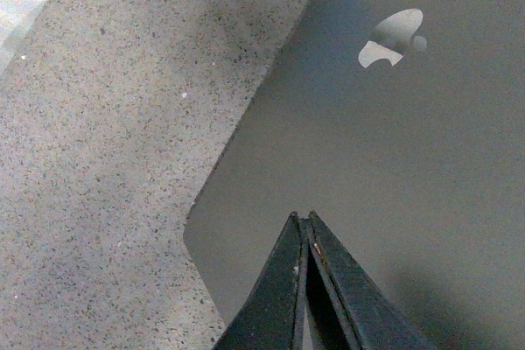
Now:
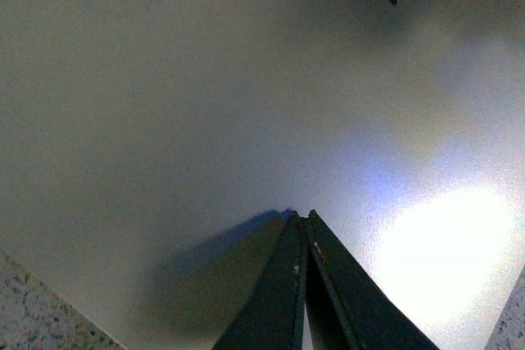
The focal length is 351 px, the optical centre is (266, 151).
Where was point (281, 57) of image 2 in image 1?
[382, 197]
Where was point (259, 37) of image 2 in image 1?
[368, 189]
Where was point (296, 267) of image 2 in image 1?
on the gripper
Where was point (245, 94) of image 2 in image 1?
[367, 224]
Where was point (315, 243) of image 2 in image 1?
on the gripper
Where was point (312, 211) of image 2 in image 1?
on the gripper
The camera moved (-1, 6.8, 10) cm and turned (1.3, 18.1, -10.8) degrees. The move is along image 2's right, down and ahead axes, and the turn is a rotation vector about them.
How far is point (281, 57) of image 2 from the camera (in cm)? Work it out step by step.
Match in image 1: (382, 197)
Lens distortion: small
Without the rotation = (382, 197) rotated by (-1.3, -18.1, 10.8) degrees = (257, 213)
Disparity in y = 213 − 57 = 156 px
Pixels from centre = 213 − 151 = 62 px
Depth = (focal length × move down − pixels from centre × move ahead) ÷ disparity = (351 × 6.8 − 62 × 10) ÷ 156 = (2386.8 − 620) ÷ 156 = 1766.8 ÷ 156 = 11.3 cm
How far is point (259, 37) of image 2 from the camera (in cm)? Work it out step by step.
Match in image 1: (368, 189)
Lens distortion: small
Without the rotation = (368, 189) rotated by (-1.3, -18.1, 10.8) degrees = (246, 203)
Disparity in y = 203 − 37 = 166 px
Pixels from centre = 203 − 151 = 52 px
Depth = (focal length × move down − pixels from centre × move ahead) ÷ disparity = (351 × 6.8 − 52 × 10) ÷ 166 = (2386.8 − 520) ÷ 166 = 1866.8 ÷ 166 = 11.2 cm
